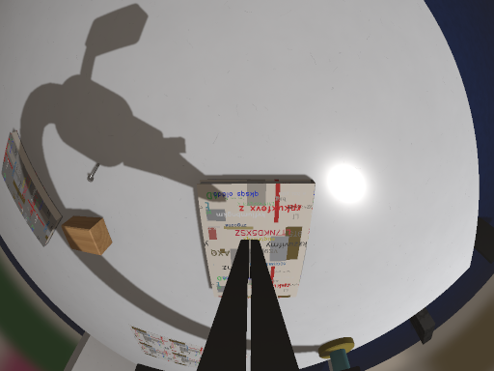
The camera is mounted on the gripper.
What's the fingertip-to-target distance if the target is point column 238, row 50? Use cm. Roughly 17.3 centimeters
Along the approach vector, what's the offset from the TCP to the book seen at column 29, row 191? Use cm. Roughly 4.9 centimeters
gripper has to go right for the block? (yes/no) No
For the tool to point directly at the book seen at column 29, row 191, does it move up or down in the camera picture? Up
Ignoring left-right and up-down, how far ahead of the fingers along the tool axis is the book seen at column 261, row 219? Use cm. Roughly 4.8 centimeters
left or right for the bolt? Left
